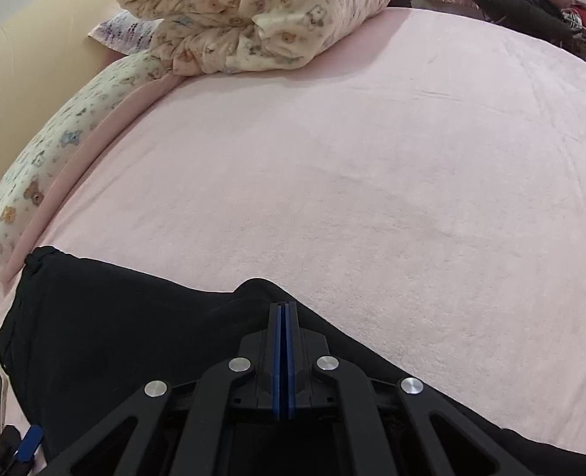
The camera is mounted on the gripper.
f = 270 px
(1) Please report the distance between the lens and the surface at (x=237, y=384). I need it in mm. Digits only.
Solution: 69
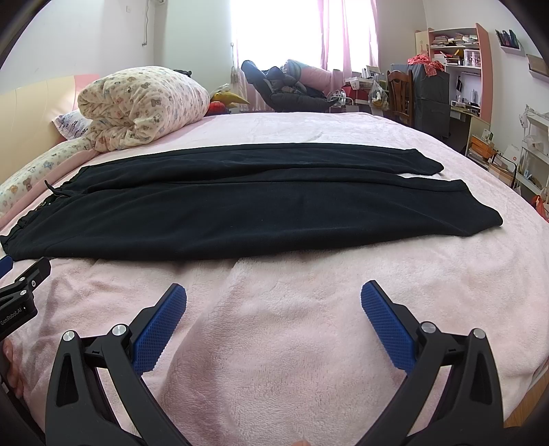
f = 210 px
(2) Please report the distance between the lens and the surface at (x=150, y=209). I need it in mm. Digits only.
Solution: 231
